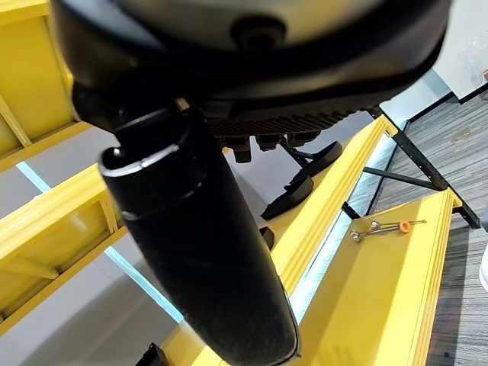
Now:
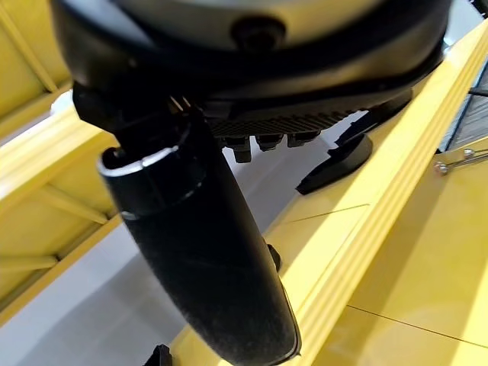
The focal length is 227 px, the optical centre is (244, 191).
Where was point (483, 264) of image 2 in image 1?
[378, 350]
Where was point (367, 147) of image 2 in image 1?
[273, 239]
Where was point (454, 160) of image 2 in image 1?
[364, 230]
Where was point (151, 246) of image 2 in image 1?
on the gripper
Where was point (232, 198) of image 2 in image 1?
on the gripper
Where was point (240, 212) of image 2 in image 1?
on the gripper
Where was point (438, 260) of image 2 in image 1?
[347, 339]
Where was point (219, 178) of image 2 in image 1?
on the gripper
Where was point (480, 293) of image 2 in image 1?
out of view
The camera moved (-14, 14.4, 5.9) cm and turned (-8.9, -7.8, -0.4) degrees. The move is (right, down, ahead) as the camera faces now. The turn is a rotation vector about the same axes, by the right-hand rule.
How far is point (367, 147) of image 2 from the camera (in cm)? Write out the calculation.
Match in image 1: (273, 239)
Lens distortion: small
Corrected for the turn = (273, 239) rotated by (8.9, 7.8, 0.4) degrees = (304, 204)
Shift in x = 304 - 367 = -63 px
Pixels from centre = 304 - 244 = 60 px
Depth = (focal length * move right - pixels from centre * move ahead) / shift = (227 * (-14) - 60 * 5.9) / (-63) = (-3178 - 354) / (-63) = -3532 / (-63) = 56.1 cm
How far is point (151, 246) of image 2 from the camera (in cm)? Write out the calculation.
Match in image 1: it moves with the camera, so can't triangulate
Depth by eye: about 6.3 cm
